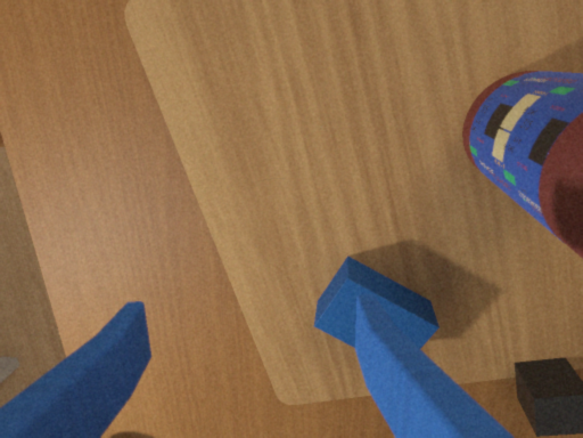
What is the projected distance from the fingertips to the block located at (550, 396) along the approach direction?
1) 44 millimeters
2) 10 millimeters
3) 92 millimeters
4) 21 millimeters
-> 3)
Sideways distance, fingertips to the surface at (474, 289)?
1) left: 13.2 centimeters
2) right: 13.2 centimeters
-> 2)
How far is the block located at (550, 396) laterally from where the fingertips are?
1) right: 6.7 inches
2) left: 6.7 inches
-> 1)
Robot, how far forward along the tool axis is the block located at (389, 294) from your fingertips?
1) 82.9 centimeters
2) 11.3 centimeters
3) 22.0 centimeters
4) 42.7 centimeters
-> 2)
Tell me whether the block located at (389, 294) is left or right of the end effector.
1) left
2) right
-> 2)
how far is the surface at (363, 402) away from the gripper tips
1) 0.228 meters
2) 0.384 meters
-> 1)
